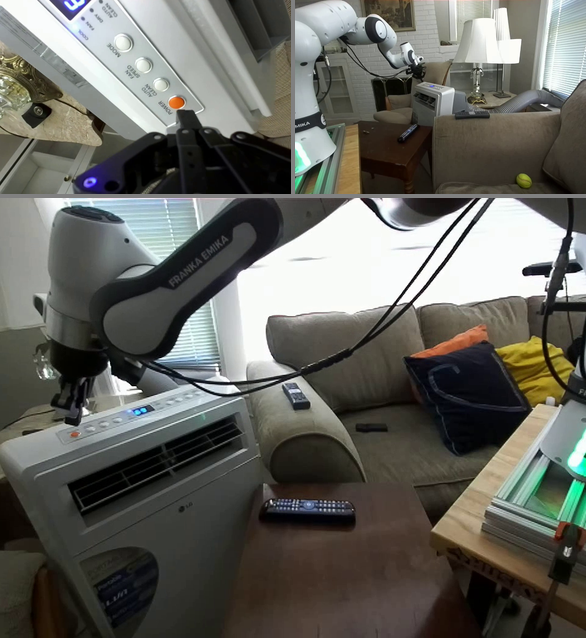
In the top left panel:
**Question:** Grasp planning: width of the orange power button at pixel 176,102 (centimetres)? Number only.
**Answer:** 1.7

